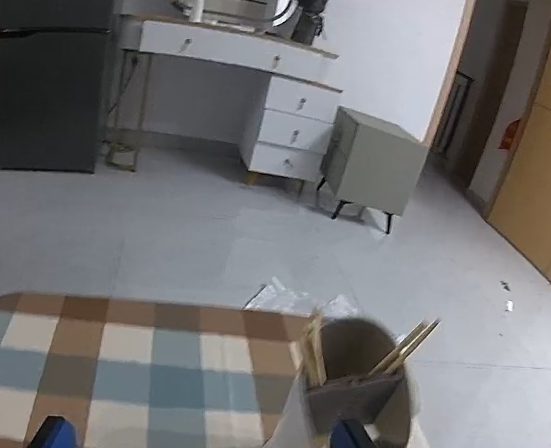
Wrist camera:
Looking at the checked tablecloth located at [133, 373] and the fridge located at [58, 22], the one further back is the fridge.
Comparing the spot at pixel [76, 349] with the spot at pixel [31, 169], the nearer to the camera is the spot at pixel [76, 349].
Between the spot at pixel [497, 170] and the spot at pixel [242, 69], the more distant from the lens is the spot at pixel [497, 170].
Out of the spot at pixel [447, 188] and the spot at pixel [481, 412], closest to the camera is the spot at pixel [481, 412].
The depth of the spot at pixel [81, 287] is 3 ft.
